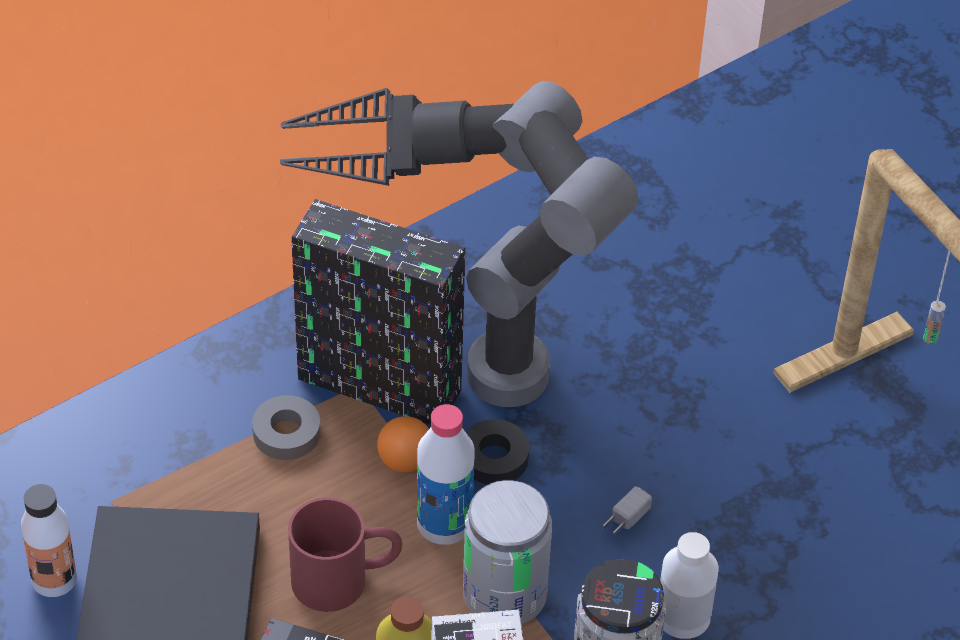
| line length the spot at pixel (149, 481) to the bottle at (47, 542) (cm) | 18 |
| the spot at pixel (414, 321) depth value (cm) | 258 |
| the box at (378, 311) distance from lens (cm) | 259 |
